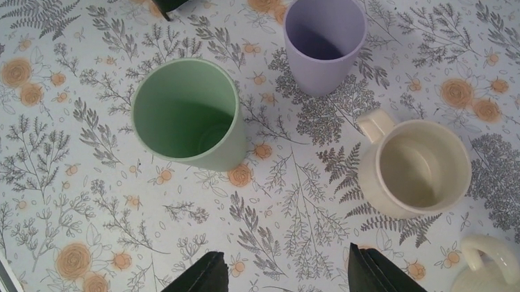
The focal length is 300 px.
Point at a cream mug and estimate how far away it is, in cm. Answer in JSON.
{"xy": [415, 167], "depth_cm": 34.9}
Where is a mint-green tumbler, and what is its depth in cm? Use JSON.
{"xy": [188, 123], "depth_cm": 32.1}
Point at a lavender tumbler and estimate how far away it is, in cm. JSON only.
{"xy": [325, 21], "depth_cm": 31.6}
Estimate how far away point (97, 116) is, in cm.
37.3
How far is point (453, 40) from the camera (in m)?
0.39
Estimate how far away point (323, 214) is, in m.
0.34
